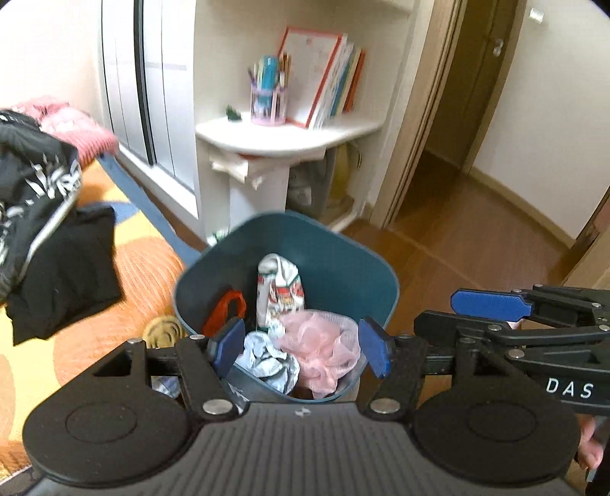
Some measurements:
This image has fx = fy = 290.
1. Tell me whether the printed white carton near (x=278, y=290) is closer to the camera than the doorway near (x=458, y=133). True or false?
true
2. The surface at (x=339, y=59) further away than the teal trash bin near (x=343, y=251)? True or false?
true
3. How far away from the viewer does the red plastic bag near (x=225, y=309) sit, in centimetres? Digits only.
40.1
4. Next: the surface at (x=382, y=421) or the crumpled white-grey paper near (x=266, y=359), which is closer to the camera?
surface at (x=382, y=421)
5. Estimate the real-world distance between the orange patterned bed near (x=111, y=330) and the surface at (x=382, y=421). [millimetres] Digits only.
367
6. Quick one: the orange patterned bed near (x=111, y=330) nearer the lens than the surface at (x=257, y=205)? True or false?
true
